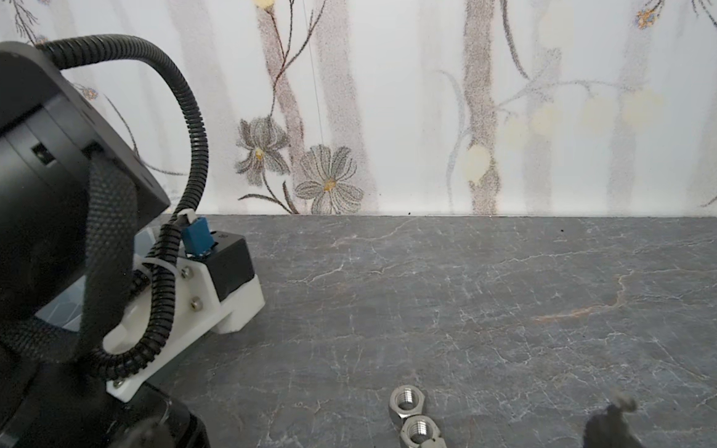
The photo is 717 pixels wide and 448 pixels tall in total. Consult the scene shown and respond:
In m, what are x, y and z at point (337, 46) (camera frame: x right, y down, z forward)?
(-0.025, -0.204, 0.504)

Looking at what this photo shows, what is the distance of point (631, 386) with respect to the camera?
0.965 feet

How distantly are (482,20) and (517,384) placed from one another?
35.8 centimetres

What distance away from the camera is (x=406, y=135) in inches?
20.93

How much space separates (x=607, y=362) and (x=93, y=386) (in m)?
0.329

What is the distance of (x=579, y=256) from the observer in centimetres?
43.0

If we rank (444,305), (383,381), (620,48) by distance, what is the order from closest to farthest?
(383,381) < (444,305) < (620,48)

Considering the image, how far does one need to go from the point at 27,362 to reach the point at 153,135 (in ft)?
1.750

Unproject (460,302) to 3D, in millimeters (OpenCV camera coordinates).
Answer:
(98, 69, 397)

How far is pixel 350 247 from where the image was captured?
1.671 ft

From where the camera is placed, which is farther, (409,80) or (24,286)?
(409,80)

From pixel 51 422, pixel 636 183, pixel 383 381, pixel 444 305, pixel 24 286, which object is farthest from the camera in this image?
pixel 636 183

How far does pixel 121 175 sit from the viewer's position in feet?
0.422

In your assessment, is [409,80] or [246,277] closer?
[246,277]

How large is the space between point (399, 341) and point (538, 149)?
29.3 centimetres

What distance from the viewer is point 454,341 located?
1.168 ft

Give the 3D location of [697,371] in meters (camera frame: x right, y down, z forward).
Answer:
(0.243, 0.098, 0.297)

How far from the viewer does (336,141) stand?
557mm

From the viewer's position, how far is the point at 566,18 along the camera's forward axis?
0.442 metres

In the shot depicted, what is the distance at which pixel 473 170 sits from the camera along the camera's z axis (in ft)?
1.750

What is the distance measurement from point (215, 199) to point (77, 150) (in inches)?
21.06

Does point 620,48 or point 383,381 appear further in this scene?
point 620,48

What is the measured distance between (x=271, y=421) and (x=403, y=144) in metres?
0.345
